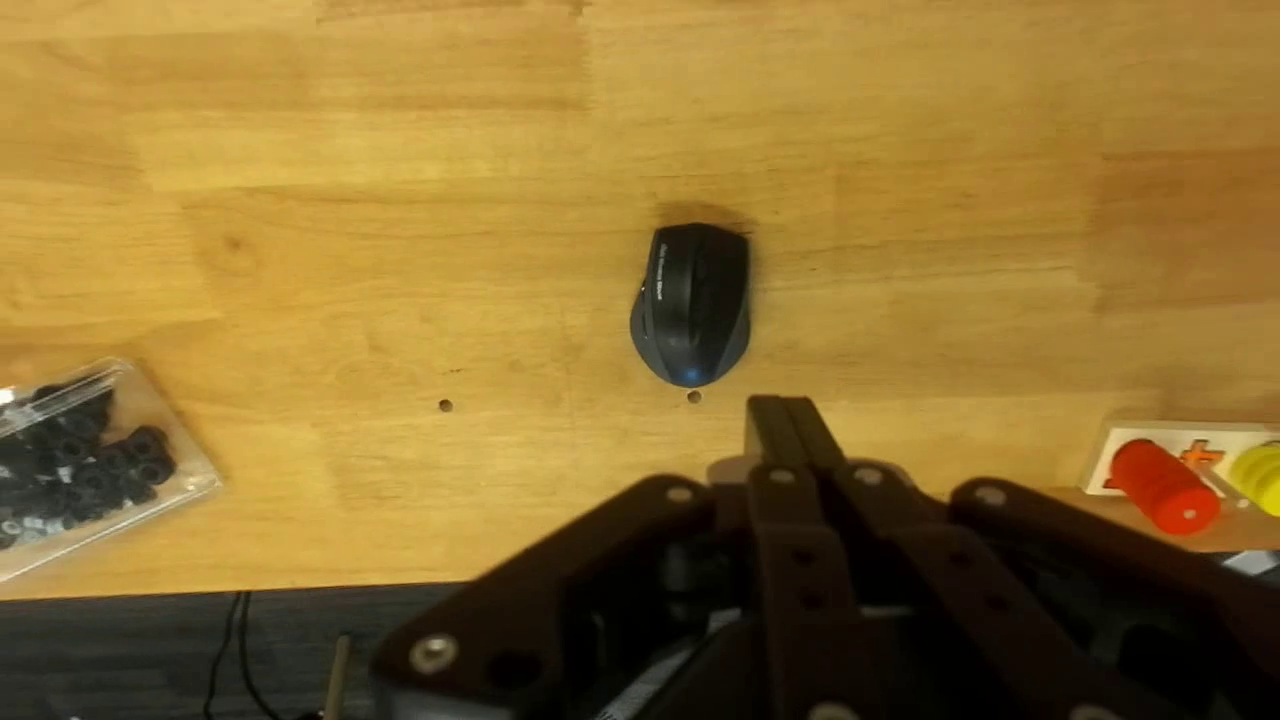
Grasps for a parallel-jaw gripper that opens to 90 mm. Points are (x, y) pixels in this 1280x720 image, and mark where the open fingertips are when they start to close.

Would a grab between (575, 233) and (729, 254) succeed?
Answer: No

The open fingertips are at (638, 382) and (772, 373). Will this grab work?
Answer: No

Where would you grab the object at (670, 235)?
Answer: [[611, 303], [764, 295]]

